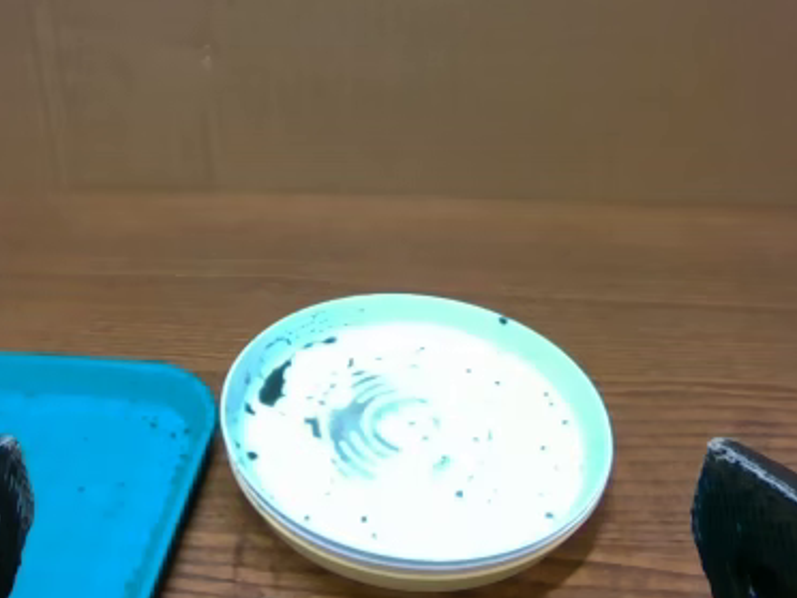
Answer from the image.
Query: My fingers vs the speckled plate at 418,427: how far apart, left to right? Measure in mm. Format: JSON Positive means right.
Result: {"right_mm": 29}
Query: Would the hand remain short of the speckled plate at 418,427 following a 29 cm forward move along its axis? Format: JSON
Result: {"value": false}
